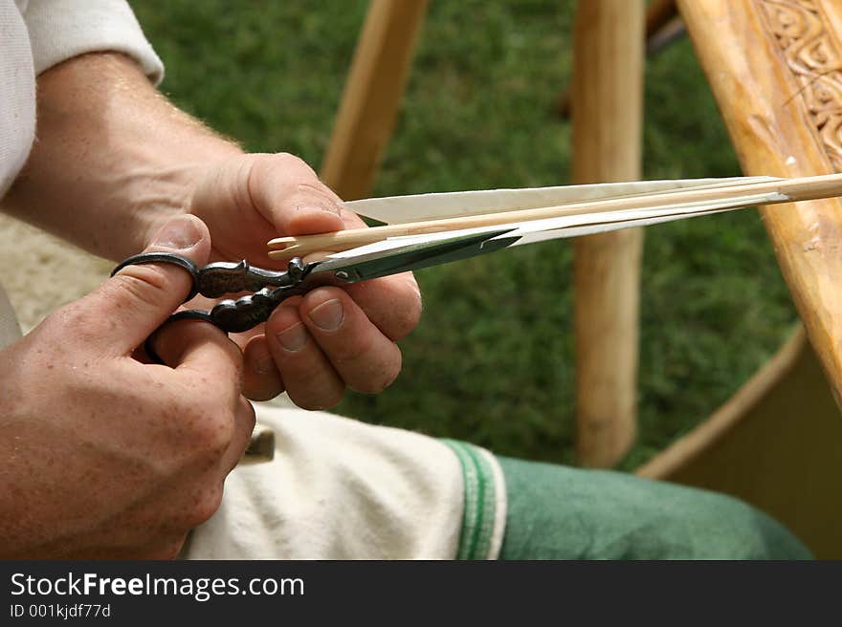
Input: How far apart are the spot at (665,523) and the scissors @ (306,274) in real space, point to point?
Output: Roughly 27.4 centimeters.
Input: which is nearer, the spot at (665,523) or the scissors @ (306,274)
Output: The scissors @ (306,274).
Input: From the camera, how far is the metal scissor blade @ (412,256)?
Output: Roughly 59.6 centimeters.
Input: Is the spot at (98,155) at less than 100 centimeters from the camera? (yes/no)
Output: Yes.
